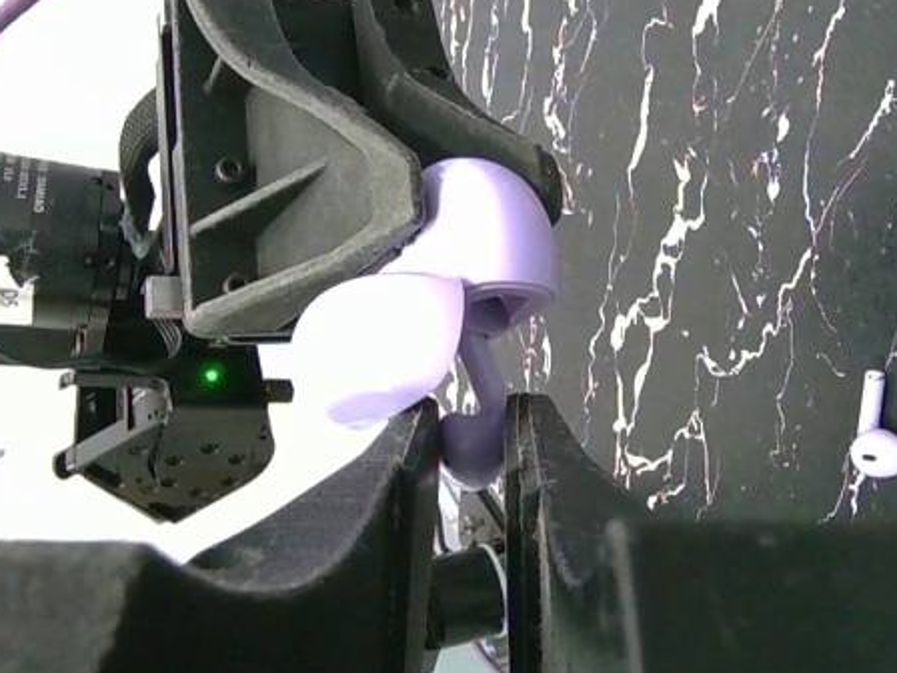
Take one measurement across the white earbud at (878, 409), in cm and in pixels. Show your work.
Actual size ≈ 3.3 cm
Edge pixels: (878, 371), (878, 477)
Apparent size = 477 - 371 = 106 px
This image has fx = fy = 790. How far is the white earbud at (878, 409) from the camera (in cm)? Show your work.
Distance from the camera = focal length * actual size / apparent size = 790 * 3.3 / 106 = 24.6 cm
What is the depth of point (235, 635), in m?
0.040
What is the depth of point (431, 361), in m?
0.125
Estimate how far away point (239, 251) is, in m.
0.187
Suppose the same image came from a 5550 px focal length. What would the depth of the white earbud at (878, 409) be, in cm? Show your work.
Distance from the camera = focal length * actual size / apparent size = 5550 * 3.3 / 106 = 172.8 cm
